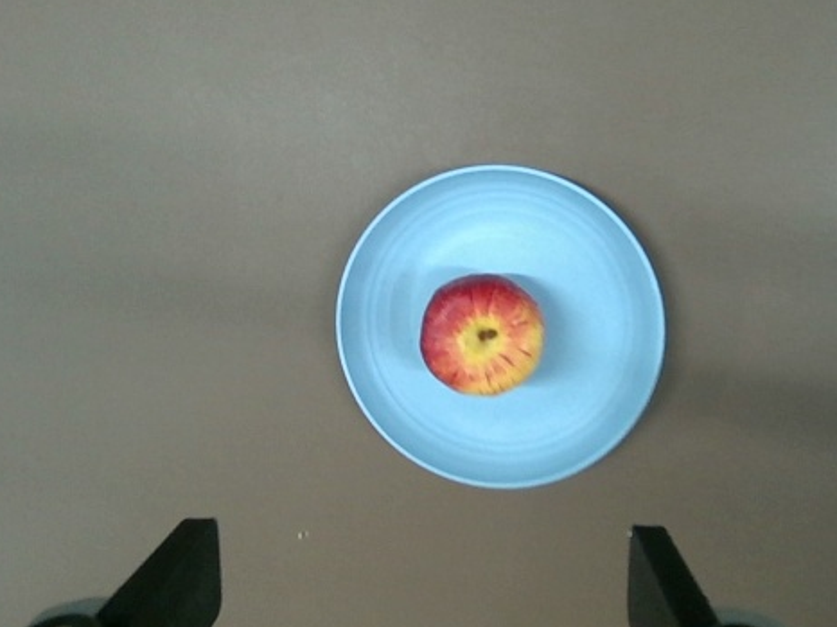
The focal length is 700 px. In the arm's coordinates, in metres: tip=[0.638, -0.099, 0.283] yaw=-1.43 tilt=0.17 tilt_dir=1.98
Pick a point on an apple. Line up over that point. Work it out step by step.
Apple: pixel (482, 335)
Going straight down, the gripper lands at: (515, 363)
Error right in the image ≈ -0.018 m
Error up in the image ≈ 0.016 m
Image right, in the arm's axes = (cos(yaw), sin(yaw)) = (cos(-1.43), sin(-1.43)) = (0.140, -0.990)
Image up, in the arm's axes = (-sin(yaw), cos(yaw)) = (0.990, 0.140)
Move = error right · image right + error up · image up = -0.018 · (0.140, -0.990) + 0.016 · (0.990, 0.140) = (0.013, 0.020) m
Target = tip + move = (0.638, -0.099) + (0.013, 0.020) = (0.651, -0.079) m
Distance to move = √(0.013² + 0.020²) = 0.024 m
Lined up to begin with (within 0.02 m)? 0.024 ≥ 0.02, so no
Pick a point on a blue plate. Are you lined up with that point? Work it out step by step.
Blue plate: pixel (521, 223)
Going straight down, the gripper lands at: (515, 363)
Error right in the image ≈ -0.001 m
Error up in the image ≈ 0.075 m
Image right, in the arm's axes = (cos(yaw), sin(yaw)) = (cos(-1.43), sin(-1.43)) = (0.140, -0.990)
Image up, in the arm's axes = (-sin(yaw), cos(yaw)) = (0.990, 0.140)
Move = error right · image right + error up · image up = -0.001 · (0.140, -0.990) + 0.075 · (0.990, 0.140) = (0.074, 0.011) m
Target = tip + move = (0.638, -0.099) + (0.074, 0.011) = (0.712, -0.088) m
Distance to move = √(0.074² + 0.011²) = 0.075 m
Lined up (within 0.02 m)? 0.075 ≥ 0.02, so no
